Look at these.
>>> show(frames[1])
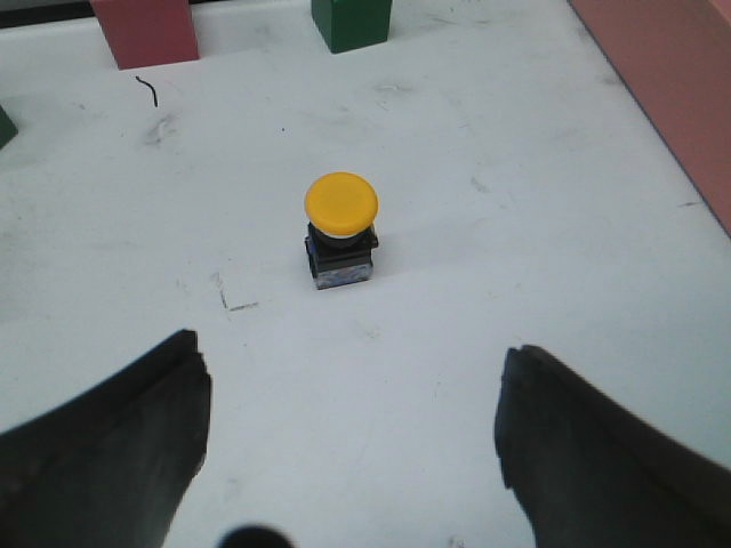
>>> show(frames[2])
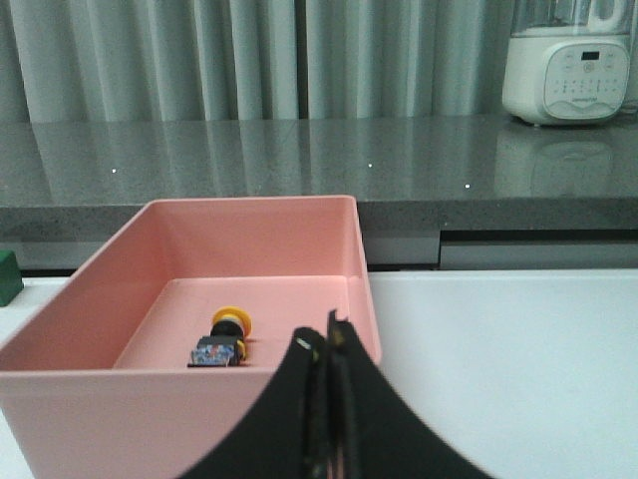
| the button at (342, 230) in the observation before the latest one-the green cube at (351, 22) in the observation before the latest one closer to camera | The button. |
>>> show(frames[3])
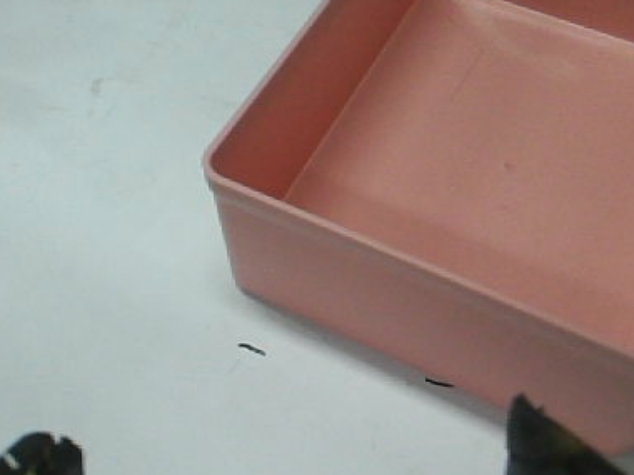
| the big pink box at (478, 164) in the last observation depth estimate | 20.0 in. |
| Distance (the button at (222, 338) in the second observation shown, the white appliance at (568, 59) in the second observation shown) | 31.0 in. |
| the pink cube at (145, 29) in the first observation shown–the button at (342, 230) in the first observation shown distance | 9.2 in. |
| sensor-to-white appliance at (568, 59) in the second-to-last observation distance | 34.1 in. |
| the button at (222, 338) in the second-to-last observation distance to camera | 16.8 in. |
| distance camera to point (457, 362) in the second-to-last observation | 17.4 in. |
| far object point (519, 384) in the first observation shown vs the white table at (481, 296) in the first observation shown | The white table at (481, 296) in the first observation shown. |
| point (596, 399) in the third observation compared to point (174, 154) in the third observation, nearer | Point (596, 399) in the third observation. |
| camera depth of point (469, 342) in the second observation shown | 18.4 in. |
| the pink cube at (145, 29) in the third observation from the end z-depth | 15.6 in. |
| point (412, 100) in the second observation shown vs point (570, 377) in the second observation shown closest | Point (570, 377) in the second observation shown. |
